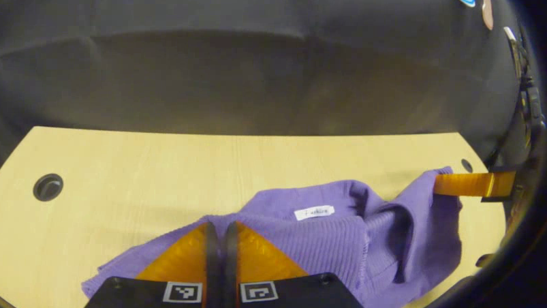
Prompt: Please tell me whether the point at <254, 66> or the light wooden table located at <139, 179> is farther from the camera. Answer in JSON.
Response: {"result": "point at <254, 66>"}

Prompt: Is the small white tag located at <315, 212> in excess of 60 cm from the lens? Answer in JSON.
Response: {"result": false}

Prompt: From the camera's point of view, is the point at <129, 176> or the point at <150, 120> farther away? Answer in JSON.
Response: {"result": "point at <150, 120>"}

